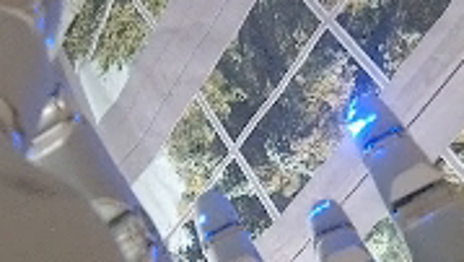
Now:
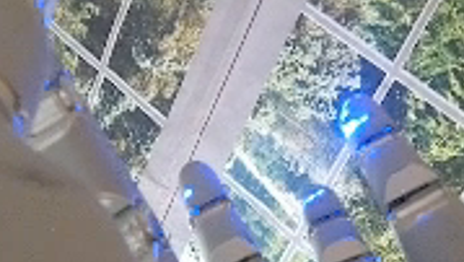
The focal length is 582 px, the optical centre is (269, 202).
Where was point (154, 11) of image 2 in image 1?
[296, 113]
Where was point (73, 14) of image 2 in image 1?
[223, 94]
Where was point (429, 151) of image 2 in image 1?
out of view
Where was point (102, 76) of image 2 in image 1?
[231, 157]
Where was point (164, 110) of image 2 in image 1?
[280, 206]
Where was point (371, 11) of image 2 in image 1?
out of view
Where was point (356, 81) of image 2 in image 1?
out of view
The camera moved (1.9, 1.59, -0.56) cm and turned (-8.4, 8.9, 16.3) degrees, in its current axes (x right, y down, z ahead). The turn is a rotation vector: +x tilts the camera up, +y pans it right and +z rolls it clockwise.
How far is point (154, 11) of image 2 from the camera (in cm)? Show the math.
Match in image 1: (296, 113)
Lens distortion: small, but non-square pixels can throw off triangulation
Estimated depth ≈ 69.0 cm
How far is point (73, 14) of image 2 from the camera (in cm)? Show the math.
Match in image 1: (223, 94)
Lens distortion: small, but non-square pixels can throw off triangulation
Estimated depth ≈ 75.4 cm
